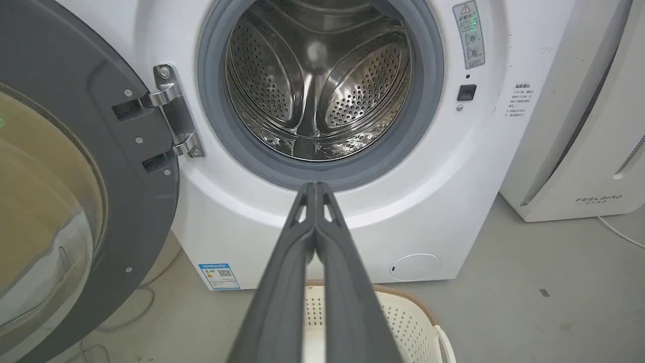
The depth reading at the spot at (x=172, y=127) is 36.5 cm.
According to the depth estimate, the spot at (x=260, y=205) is 46.7 cm from the camera.
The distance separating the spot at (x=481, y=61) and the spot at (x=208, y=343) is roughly 73.6 cm.
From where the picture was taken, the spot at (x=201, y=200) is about 43.3 cm away.
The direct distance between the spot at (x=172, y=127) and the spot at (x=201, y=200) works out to 13.5 cm.
